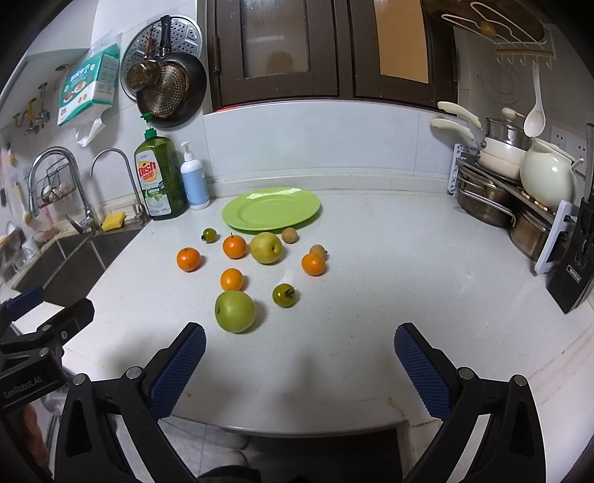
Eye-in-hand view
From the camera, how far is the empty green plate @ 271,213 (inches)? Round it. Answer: 20 in
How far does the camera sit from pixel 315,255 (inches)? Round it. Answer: 13 in
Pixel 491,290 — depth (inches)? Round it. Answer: 11 in
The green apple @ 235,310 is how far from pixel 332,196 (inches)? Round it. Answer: 17 in
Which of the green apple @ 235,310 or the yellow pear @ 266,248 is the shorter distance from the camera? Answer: The green apple
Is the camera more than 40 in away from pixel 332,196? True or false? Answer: False
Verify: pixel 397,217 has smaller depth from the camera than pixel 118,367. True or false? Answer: False
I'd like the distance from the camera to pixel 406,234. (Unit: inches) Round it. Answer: 17 in
